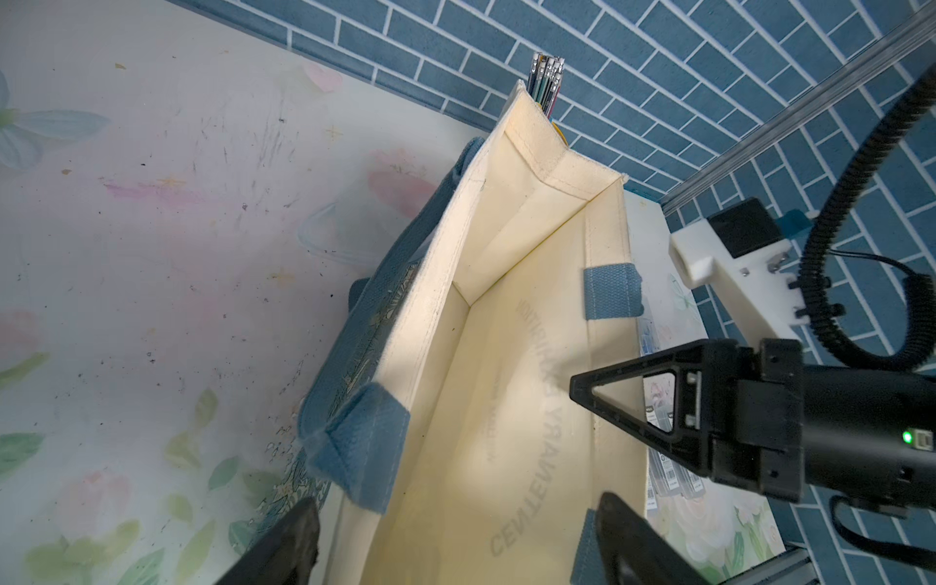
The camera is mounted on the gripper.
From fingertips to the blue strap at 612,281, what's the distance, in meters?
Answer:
approx. 0.200 meters
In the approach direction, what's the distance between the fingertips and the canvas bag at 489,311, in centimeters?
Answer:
approx. 25.0 centimeters
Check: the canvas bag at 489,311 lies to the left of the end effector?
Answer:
nope
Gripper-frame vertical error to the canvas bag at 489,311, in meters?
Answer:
down by 0.069 meters
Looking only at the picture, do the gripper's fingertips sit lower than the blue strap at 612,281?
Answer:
yep
